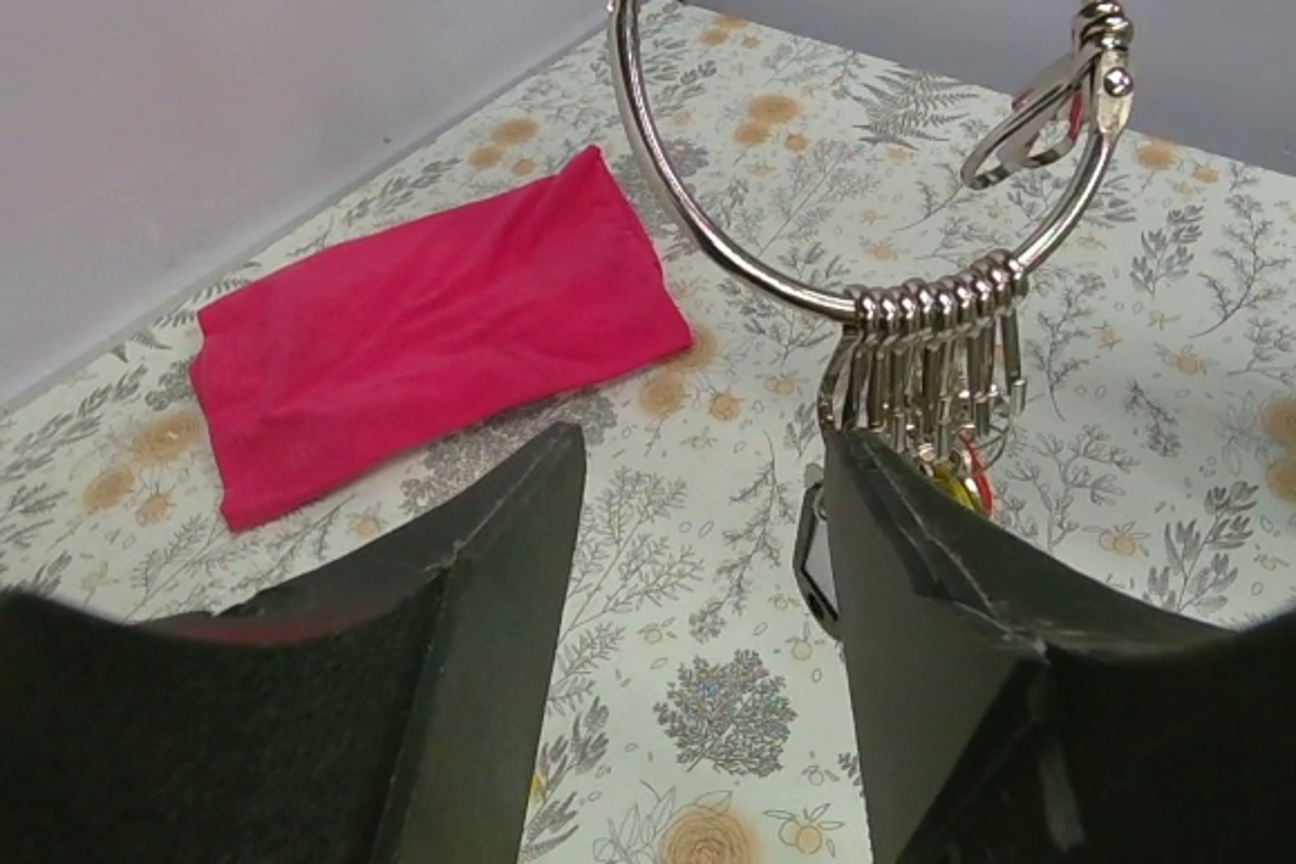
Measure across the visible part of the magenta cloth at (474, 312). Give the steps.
Real span ≈ 29.3 cm
Edge pixels: (209, 421), (647, 241)
Span in the image = √((647 - 209)² + (421 - 241)²) = 474 px
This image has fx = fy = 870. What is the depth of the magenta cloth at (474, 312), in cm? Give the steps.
Distance = focal length × real span / span in the image = 870 × 29.3 / 474 = 53.8 cm
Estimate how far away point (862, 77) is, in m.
0.764
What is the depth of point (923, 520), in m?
0.099
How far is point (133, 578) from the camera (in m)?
0.466
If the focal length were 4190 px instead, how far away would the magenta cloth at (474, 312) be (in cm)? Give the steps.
Distance = focal length × real span / span in the image = 4190 × 29.3 / 474 = 259.0 cm
